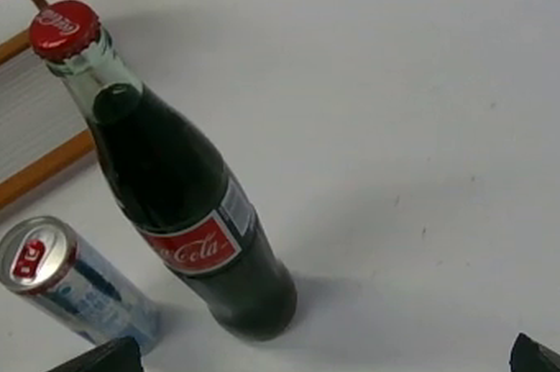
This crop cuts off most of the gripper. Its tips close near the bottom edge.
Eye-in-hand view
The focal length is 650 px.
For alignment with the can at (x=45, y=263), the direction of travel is left.
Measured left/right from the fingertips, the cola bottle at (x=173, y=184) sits 7.9cm left.
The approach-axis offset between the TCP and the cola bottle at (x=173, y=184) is 15.3cm.
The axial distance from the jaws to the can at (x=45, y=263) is 16.9cm.
